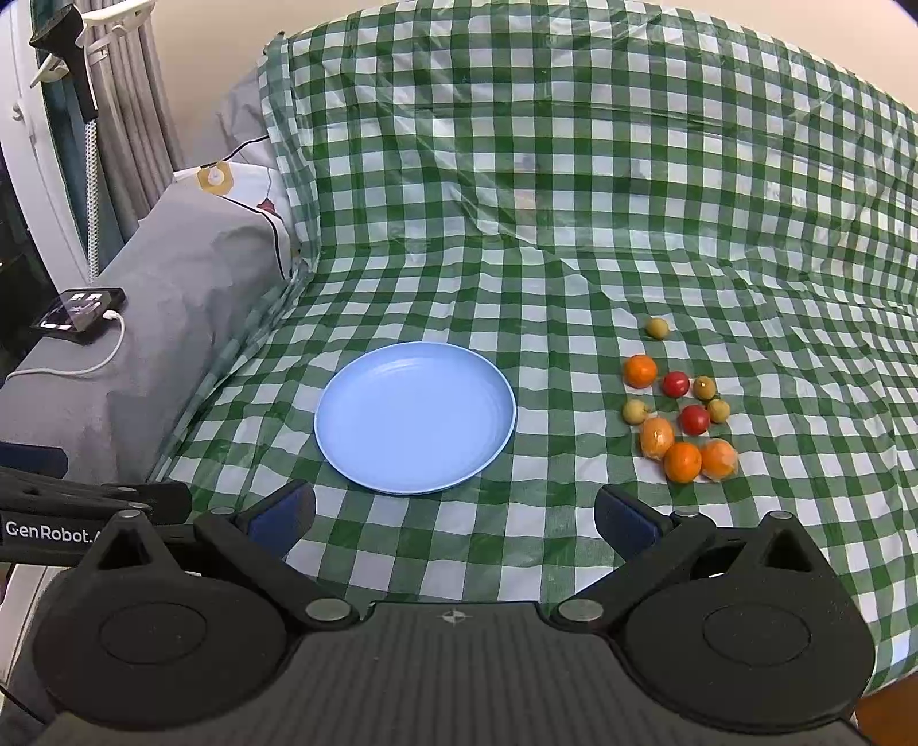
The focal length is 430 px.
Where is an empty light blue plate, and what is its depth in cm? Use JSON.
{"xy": [415, 416], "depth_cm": 43.3}
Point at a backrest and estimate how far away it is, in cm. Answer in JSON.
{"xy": [574, 144], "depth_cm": 55.3}
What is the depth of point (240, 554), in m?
0.069
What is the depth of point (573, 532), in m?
0.334
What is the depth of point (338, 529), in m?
0.348
